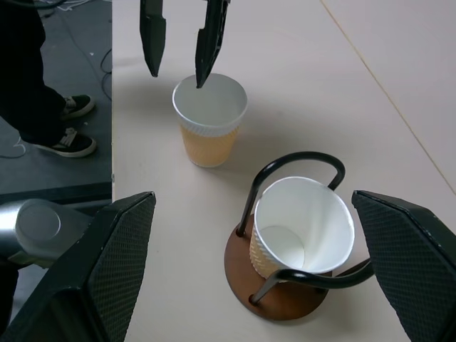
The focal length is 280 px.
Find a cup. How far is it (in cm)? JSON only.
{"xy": [211, 110], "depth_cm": 32.6}
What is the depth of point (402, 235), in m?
0.075
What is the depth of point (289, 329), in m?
0.253
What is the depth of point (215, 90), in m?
0.308
